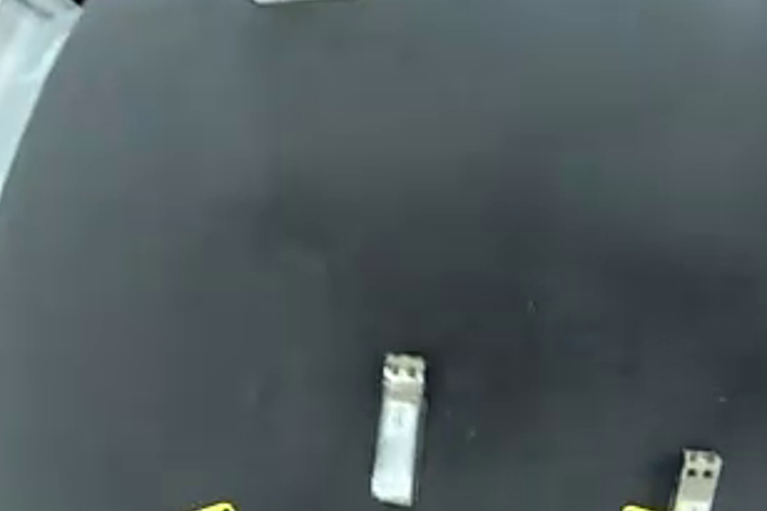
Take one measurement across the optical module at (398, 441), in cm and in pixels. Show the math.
Actual span ≈ 5.7 cm
Edge pixels: (392, 504), (407, 355)
Span in pixels = sqrt((407 - 392)^2 + (504 - 355)^2) = 150 px
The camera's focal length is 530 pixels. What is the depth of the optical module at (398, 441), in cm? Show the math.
Depth = focal length * actual span / span in pixels = 530 * 5.7 / 150 = 20.1 cm
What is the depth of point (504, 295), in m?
0.198
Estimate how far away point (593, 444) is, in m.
0.181
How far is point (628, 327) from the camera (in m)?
0.184
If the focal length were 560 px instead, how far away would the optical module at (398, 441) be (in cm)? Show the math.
Depth = focal length * actual span / span in pixels = 560 * 5.7 / 150 = 21.3 cm
